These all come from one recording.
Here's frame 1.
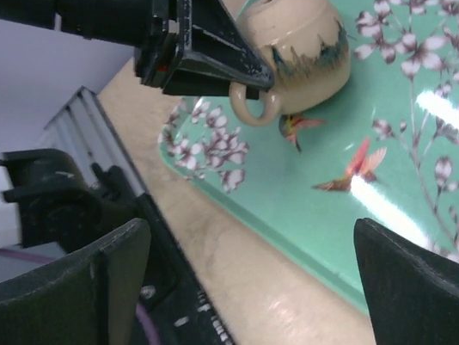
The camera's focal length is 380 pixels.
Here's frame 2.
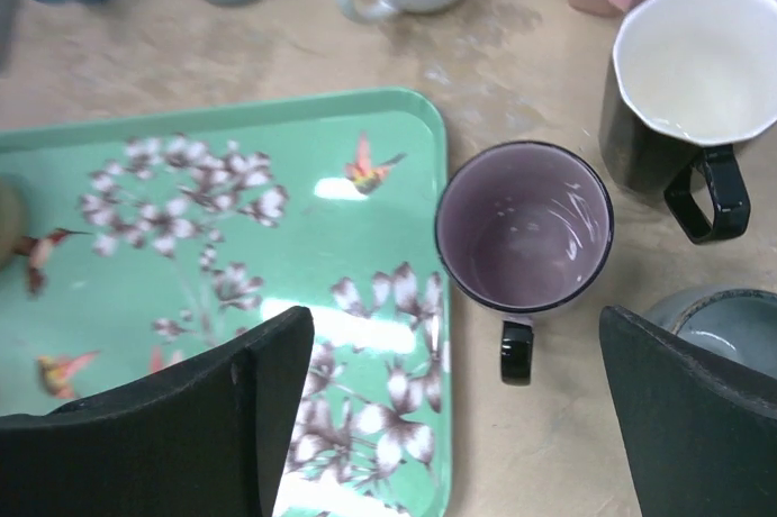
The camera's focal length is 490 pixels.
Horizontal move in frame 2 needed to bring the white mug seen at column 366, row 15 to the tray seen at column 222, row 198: left.
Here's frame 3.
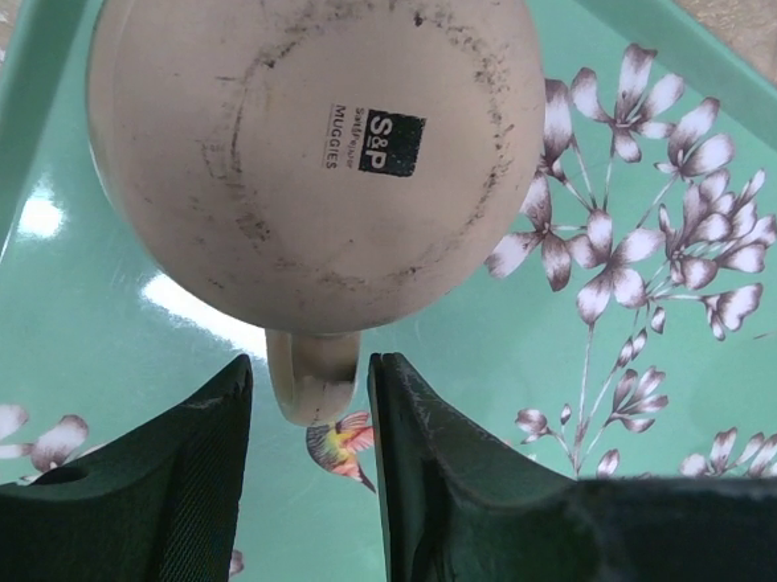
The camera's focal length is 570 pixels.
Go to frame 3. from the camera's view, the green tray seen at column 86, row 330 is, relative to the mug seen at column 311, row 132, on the left.
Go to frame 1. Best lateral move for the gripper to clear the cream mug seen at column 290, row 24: left.
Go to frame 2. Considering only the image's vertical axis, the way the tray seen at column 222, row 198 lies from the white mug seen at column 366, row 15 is down.
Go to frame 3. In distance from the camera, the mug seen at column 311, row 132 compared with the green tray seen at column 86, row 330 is closer.
